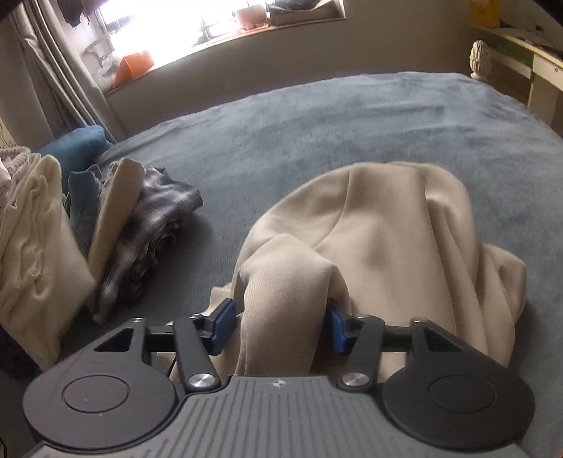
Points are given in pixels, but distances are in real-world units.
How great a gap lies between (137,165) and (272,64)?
3.542 feet

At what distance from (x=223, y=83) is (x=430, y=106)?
1056mm

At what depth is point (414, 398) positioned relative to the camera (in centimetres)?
4.7

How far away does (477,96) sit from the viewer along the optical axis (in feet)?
1.398

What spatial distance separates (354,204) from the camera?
171 mm

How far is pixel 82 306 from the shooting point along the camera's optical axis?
0.275m

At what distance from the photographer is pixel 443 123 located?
37.7cm

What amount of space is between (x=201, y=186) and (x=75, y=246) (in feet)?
0.735

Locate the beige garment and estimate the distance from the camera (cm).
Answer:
(380, 229), 15.0 cm

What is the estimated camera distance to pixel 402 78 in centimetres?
53.0

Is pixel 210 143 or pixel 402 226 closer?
pixel 402 226

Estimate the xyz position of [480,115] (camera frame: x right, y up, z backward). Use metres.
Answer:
(0.425, 0.266, -0.378)

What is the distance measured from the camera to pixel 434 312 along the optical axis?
0.111 metres

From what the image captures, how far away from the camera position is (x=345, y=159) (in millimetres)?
367

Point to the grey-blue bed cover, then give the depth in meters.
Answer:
(317,120), 0.460 meters

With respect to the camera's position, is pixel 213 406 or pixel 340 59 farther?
pixel 340 59

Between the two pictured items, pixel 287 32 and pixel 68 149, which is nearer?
pixel 68 149

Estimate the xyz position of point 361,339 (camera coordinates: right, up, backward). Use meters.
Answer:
(0.027, -0.032, -0.078)

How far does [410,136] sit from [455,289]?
0.334 m
